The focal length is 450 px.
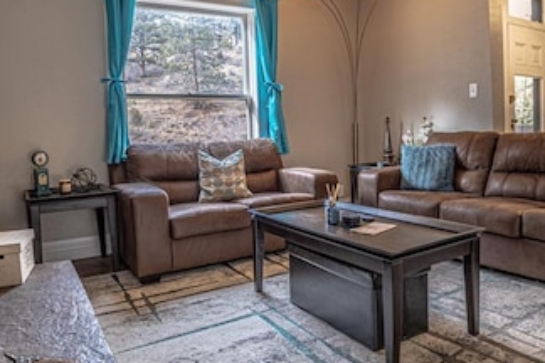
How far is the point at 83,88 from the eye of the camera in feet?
11.9

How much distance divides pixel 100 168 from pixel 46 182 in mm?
505

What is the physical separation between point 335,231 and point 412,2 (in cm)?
331

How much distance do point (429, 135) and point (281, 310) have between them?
7.80 feet

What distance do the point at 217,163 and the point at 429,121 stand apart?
2.23 meters

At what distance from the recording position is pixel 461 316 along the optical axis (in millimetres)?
2321

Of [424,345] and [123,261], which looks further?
[123,261]

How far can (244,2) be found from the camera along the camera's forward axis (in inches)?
166

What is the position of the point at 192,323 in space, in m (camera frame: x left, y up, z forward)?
(0.40, -0.72, 2.36)

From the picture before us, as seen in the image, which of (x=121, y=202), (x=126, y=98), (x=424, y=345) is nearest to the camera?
(x=424, y=345)

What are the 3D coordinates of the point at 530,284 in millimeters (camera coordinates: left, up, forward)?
(-1552, -613, 2700)

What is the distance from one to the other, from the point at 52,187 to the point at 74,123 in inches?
20.9

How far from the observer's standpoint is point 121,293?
2.85 m

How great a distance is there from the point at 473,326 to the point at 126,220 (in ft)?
7.35

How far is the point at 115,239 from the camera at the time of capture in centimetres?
325

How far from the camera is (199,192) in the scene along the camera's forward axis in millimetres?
3739

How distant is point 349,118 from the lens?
5.11 meters

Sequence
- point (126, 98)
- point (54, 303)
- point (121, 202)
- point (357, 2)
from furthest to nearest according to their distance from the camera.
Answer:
point (357, 2)
point (126, 98)
point (121, 202)
point (54, 303)

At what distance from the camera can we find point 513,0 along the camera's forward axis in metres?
4.83

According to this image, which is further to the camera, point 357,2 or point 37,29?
point 357,2

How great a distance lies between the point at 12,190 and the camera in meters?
3.42

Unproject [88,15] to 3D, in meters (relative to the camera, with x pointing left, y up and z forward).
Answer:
(1.48, 1.34, 3.59)

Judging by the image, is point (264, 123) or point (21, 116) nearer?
point (21, 116)
